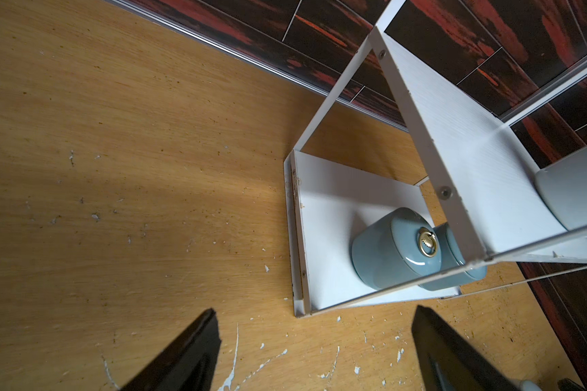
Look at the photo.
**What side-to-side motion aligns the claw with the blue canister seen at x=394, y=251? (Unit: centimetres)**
right: 8.2 centimetres

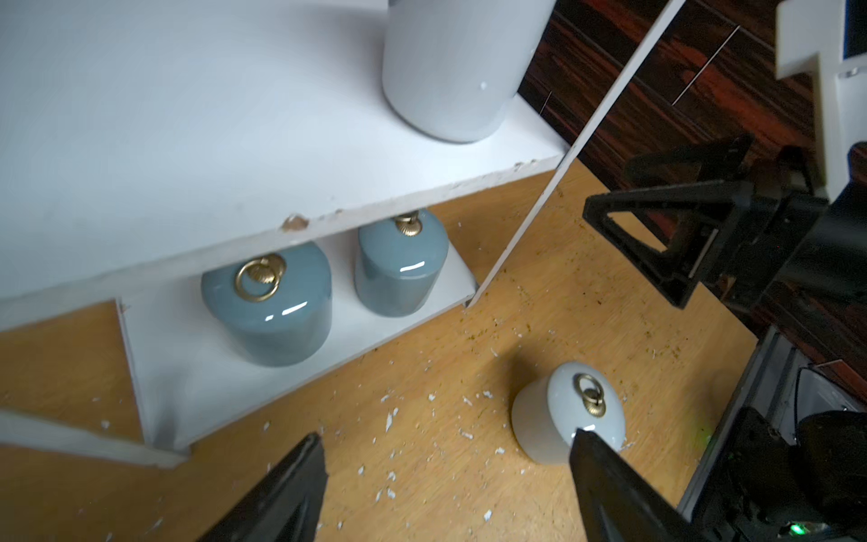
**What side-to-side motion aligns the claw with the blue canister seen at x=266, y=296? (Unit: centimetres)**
left: 10.6 centimetres

